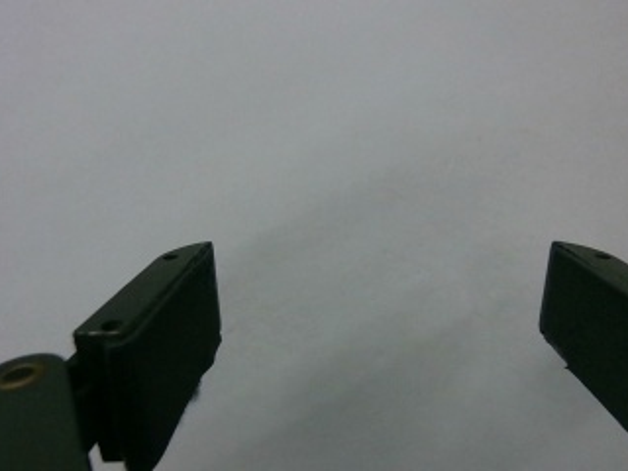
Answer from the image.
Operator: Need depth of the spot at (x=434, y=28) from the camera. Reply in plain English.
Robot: Estimated at 19.7 centimeters.
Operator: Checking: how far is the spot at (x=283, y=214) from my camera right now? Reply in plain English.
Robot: 16.5 centimeters or so.
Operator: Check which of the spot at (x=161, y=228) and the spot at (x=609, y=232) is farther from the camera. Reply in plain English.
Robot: The spot at (x=161, y=228) is more distant.
